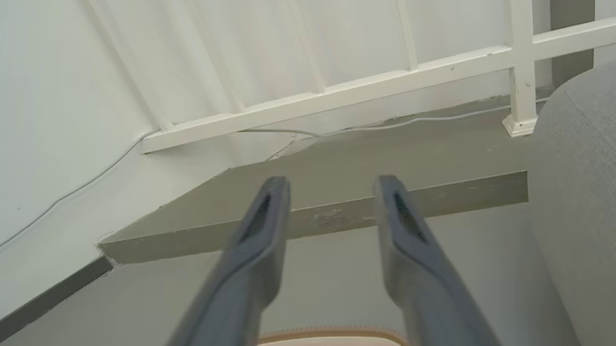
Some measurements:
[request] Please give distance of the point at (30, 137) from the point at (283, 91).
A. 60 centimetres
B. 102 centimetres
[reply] A
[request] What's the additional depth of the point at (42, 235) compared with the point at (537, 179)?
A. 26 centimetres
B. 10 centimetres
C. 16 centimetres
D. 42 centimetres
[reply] D
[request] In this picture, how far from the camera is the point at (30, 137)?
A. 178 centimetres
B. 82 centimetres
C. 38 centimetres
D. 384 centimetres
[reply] B
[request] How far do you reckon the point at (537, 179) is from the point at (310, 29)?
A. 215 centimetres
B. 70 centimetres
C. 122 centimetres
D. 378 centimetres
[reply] B
